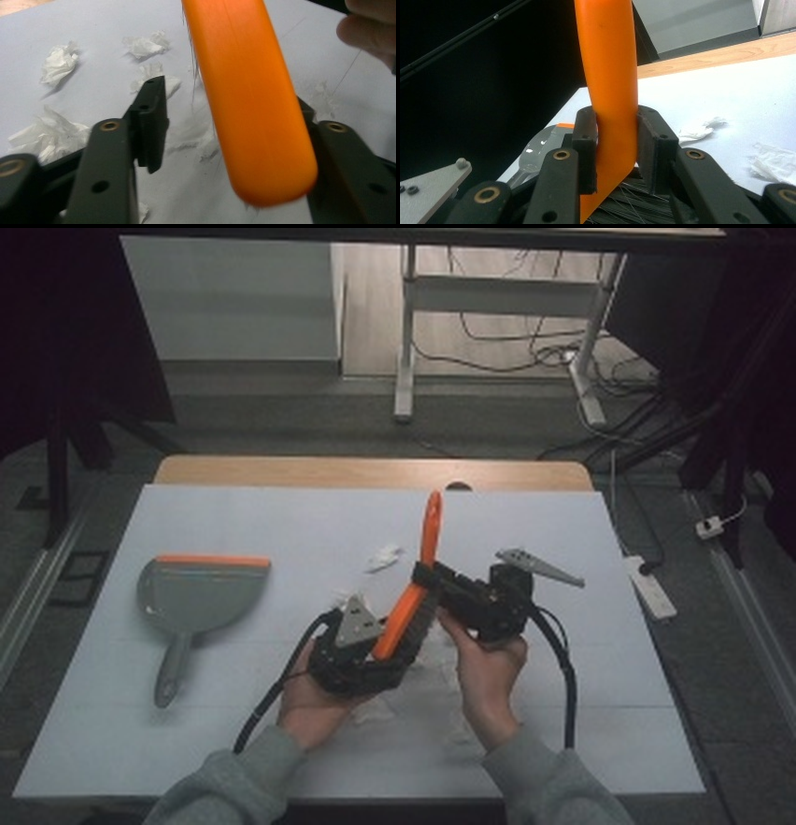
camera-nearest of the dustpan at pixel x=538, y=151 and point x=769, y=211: point x=769, y=211
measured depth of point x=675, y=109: 32.7 centimeters
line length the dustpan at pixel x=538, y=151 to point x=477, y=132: 25.8 centimeters
